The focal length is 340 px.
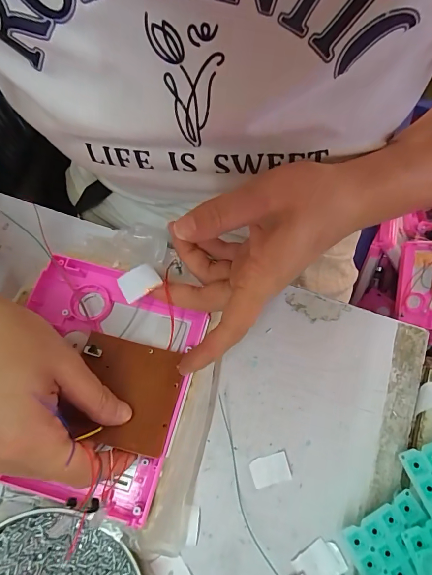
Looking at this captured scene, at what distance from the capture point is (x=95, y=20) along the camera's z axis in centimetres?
19.1

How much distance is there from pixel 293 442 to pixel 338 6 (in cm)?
26.5

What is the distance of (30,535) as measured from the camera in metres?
0.22

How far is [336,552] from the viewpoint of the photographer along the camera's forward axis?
22.9 centimetres

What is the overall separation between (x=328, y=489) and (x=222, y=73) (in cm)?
28.3

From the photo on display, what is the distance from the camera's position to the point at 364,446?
0.26m

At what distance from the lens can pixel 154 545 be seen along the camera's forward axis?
211 mm

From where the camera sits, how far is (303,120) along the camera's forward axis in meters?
0.21

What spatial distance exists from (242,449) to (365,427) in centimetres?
9.9

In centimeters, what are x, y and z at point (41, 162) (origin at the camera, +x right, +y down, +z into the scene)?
(-45.2, -31.6, 92.4)

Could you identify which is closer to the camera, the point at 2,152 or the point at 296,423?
the point at 296,423

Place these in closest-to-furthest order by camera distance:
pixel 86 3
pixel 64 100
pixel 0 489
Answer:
pixel 86 3 → pixel 64 100 → pixel 0 489

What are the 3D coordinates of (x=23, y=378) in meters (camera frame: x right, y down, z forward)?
(-0.093, 0.045, 0.163)

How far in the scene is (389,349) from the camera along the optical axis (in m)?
0.29

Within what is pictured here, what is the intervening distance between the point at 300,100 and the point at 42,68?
14.5 centimetres

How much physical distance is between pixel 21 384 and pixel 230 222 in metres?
0.14

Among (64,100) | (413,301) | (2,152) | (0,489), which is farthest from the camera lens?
(2,152)

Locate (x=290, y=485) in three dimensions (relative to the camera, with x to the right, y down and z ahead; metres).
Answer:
(0.057, 0.152, 0.248)

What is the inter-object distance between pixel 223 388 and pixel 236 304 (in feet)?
0.33

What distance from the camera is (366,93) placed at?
205mm

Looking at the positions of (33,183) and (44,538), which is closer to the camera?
(44,538)

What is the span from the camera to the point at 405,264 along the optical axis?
0.54 metres

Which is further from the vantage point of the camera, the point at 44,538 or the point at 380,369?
the point at 380,369
